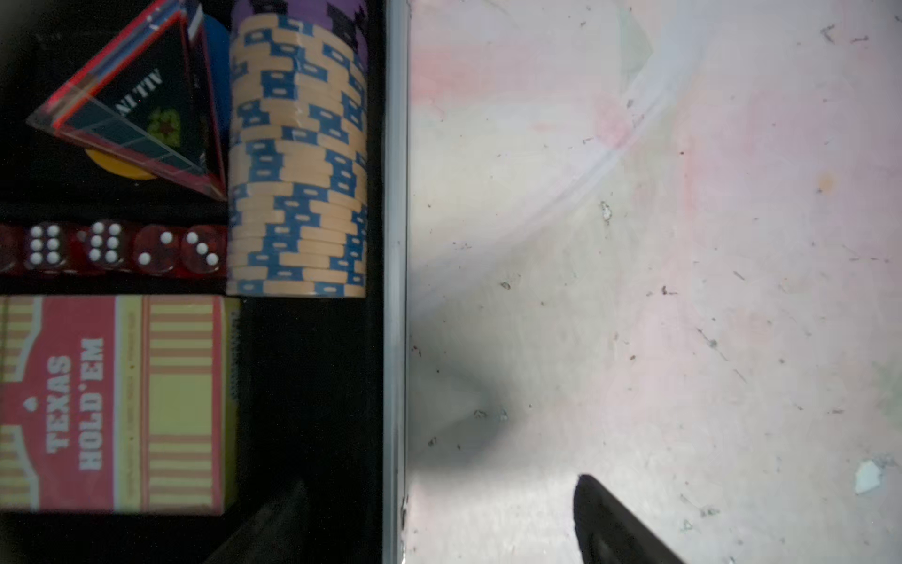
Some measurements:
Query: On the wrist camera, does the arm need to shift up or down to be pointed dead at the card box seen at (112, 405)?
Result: up
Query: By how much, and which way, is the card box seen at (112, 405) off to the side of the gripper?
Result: left: 9.8 centimeters
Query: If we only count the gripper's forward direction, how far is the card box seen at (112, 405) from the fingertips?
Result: 0.7 centimeters
